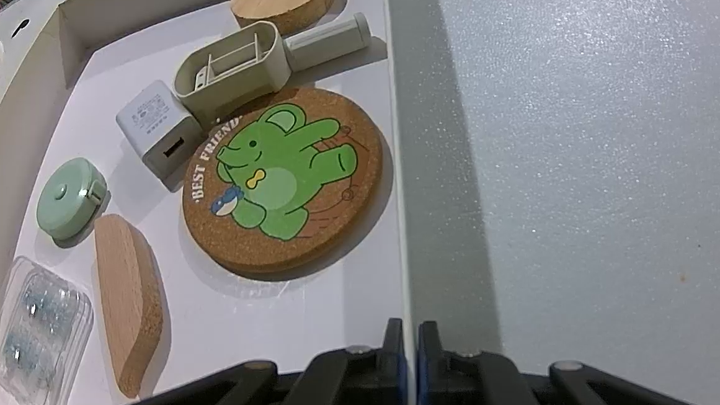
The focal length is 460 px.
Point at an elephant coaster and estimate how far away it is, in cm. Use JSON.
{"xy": [283, 178], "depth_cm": 19.6}
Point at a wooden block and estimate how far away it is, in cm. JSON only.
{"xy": [124, 259], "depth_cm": 17.9}
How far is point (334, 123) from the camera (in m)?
0.21
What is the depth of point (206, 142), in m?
0.21
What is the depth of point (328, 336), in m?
0.17
